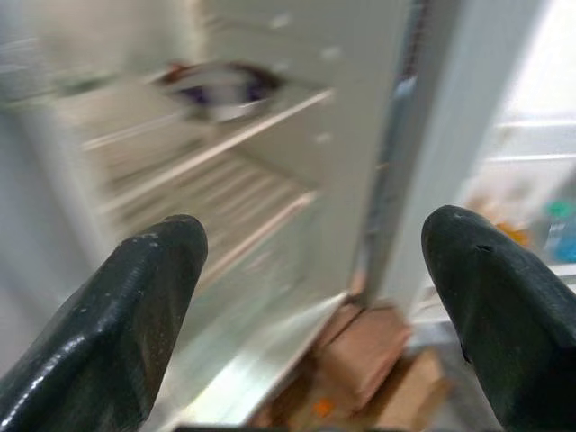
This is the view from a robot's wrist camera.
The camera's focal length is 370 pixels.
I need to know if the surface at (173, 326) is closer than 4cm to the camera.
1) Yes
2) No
2

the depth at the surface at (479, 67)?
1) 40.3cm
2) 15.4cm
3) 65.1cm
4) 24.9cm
1

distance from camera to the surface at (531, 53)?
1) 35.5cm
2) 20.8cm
1

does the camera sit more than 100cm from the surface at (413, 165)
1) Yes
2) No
2

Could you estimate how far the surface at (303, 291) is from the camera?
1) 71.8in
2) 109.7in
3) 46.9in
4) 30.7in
4

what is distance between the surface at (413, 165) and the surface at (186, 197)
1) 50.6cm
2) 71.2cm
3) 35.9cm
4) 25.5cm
3

